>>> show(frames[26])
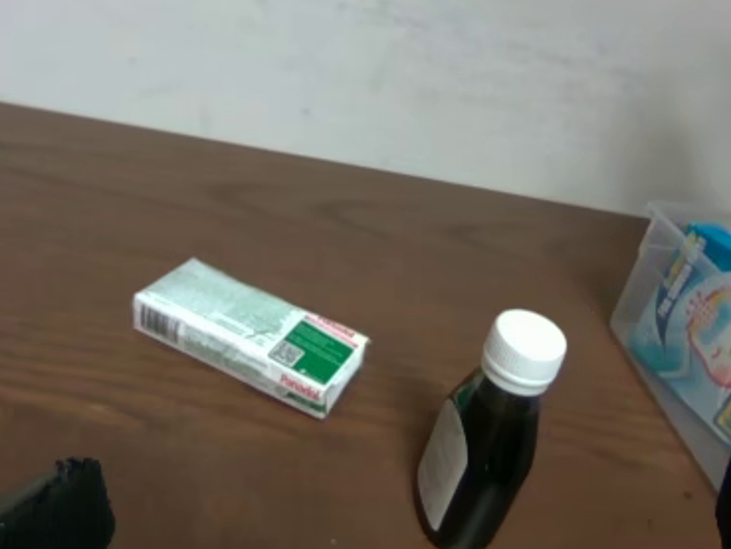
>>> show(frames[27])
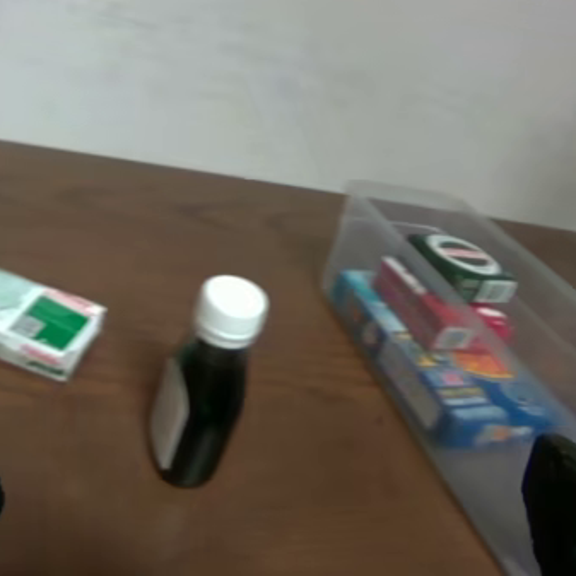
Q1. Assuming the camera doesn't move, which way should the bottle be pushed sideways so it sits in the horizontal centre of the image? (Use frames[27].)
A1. right

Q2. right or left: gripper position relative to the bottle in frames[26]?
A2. left

